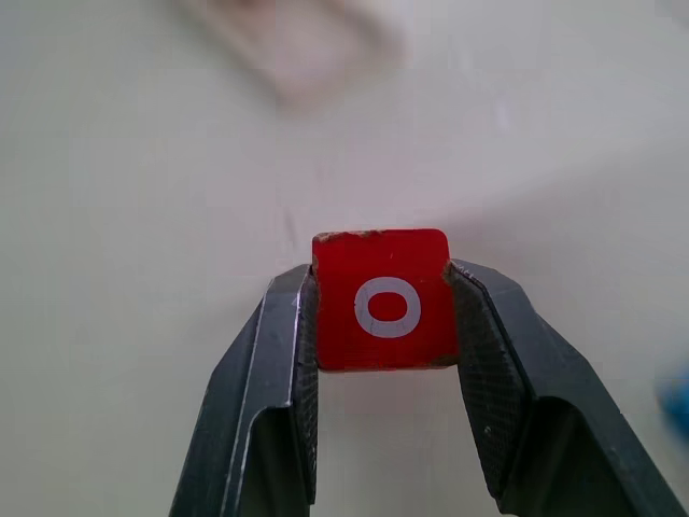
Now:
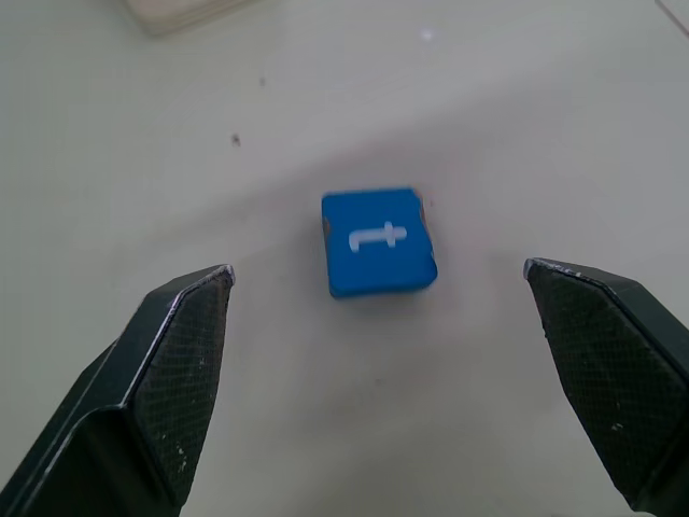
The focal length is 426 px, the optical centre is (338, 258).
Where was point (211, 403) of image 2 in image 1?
on the gripper
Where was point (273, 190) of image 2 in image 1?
hidden
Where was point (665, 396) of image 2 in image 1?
on the gripper
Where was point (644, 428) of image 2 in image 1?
on the gripper
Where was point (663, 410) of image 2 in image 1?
on the gripper
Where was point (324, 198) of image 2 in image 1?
moved
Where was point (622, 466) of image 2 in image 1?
on the gripper
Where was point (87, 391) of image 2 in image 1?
on the gripper
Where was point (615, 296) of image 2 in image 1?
on the gripper
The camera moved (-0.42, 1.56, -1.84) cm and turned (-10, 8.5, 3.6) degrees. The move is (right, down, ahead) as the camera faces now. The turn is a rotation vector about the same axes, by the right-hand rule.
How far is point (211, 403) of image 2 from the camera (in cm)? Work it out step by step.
In image 1: it moves with the camera, so can't triangulate
Estimated depth ~ 8.4 cm
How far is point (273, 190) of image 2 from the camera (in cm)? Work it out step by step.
In image 1: hidden, so can't triangulate
Estimated depth ~ 13.9 cm
